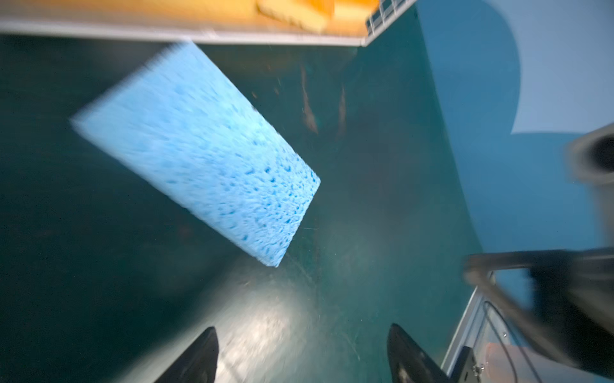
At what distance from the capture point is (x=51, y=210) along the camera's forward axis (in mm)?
92

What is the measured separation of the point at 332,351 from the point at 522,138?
438mm

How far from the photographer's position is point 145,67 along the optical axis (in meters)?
0.117

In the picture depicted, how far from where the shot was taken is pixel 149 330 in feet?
0.361

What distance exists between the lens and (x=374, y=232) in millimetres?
231

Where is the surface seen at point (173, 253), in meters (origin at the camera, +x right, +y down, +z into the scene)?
(-0.072, 0.023, 0.119)

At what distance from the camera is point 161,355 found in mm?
112

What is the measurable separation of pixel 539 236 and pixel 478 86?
0.271 m

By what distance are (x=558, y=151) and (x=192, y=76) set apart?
1.683 feet

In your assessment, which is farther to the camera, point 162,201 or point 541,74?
point 541,74

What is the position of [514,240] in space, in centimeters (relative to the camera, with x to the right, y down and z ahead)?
(39.8, 5.4, 40.5)

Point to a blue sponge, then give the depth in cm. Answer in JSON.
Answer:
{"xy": [199, 155], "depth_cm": 12.9}

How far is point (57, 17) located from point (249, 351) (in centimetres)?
18.3

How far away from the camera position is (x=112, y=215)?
10.4cm

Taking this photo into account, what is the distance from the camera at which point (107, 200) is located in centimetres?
10.3

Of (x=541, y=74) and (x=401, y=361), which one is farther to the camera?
(x=541, y=74)

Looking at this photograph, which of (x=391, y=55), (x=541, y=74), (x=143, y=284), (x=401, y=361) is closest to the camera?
(x=401, y=361)

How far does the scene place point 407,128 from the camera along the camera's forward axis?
0.296m
